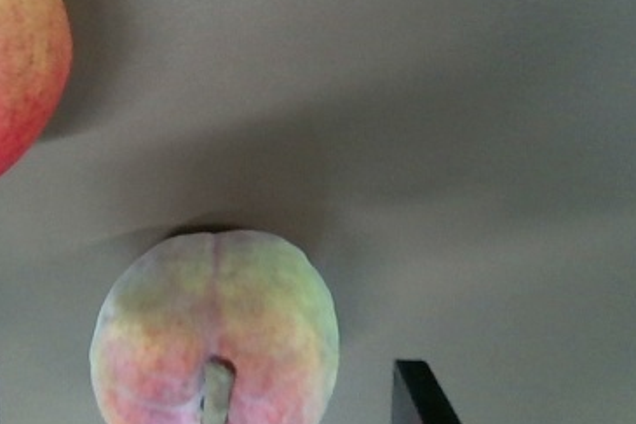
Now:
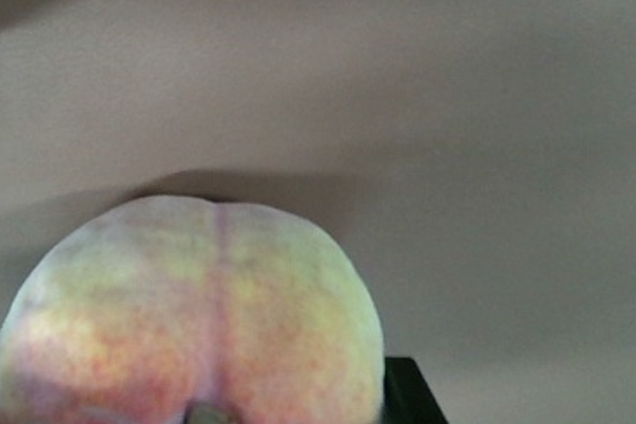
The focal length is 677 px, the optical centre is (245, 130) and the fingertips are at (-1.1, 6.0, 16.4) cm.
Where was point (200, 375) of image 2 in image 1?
[206, 345]
